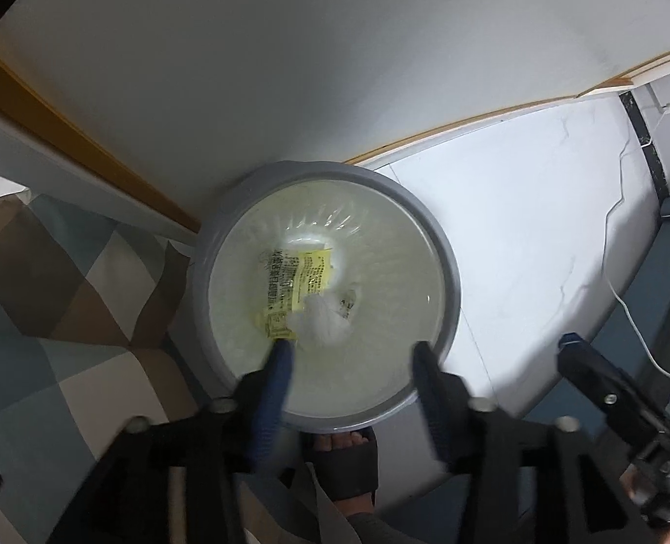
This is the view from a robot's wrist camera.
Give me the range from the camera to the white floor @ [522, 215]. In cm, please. approximately 41.5 cm
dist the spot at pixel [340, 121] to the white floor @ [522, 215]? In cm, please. approximately 35.2 cm
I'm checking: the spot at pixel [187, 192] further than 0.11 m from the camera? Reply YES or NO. YES
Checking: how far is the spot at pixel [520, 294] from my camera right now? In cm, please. approximately 41.5 cm
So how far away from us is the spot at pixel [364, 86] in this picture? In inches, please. approximately 7.5 in
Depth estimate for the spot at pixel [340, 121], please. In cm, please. approximately 23.2 cm
